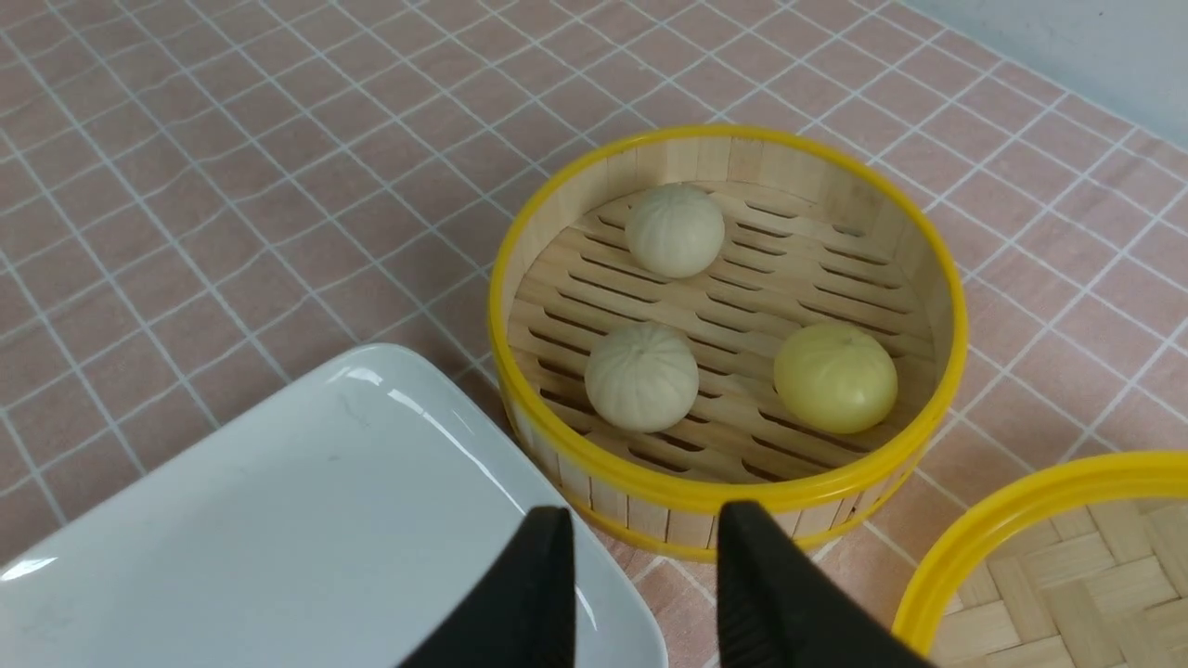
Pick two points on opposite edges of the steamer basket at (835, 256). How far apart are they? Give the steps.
Actual span: about 21.7 cm
Edges: (497, 371), (963, 306)
Apparent span = sqrt((963 - 497)^2 + (371 - 306)^2) = 471 px
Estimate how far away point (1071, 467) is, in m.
0.37
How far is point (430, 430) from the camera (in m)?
0.42
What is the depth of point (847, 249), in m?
0.46
